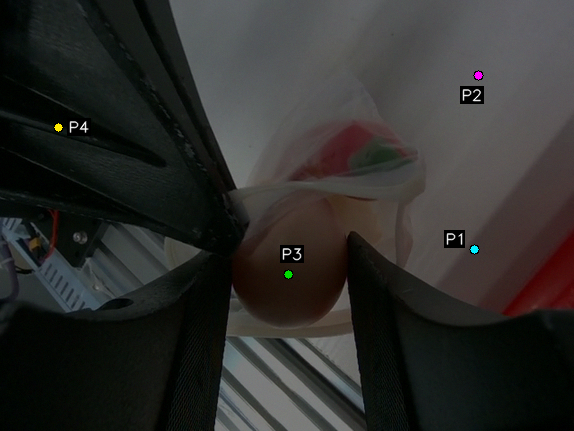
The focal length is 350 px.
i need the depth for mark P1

24.4 centimeters

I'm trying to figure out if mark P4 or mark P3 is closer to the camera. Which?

Mark P4

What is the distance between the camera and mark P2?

25.7 centimeters

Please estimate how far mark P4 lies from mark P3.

8.8 centimeters

